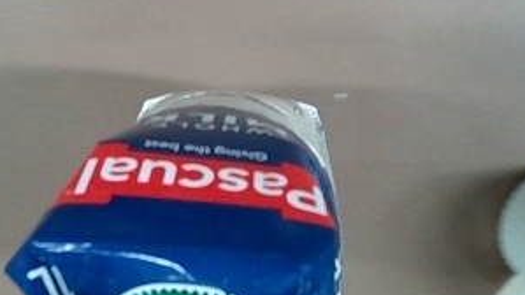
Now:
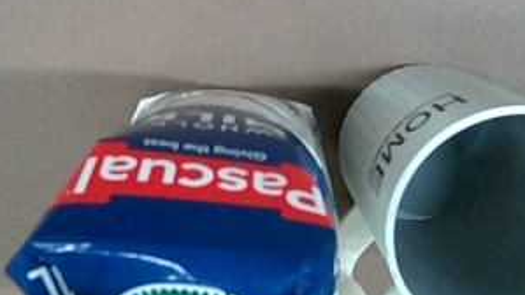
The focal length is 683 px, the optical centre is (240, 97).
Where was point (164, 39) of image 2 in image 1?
[366, 146]
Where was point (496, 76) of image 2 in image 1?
out of view
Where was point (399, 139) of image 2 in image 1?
out of view
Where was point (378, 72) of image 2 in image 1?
out of view
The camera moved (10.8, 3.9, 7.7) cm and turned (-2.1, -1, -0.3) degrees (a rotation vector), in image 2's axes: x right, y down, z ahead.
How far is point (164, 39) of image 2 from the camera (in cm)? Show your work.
Match in image 1: (366, 146)
Lens distortion: small
Corrected for the turn = (366, 146) rotated by (2.1, 1, 0.3) degrees = (378, 122)
Disparity in x = 378 - 164 = 214 px
Pixels from centre = 378 - 240 = 138 px
Depth = (focal length · move right - pixels from centre · move ahead) / disparity = (683 · 10.8 - 138 · 7.7) / 214 = (7376.4 - 1062.6) / 214 = 6313.8 / 214 = 29.5 cm
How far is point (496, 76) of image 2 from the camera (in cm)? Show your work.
Match in image 1: out of view, so can't triangulate
Estimated depth ≈ 30.7 cm
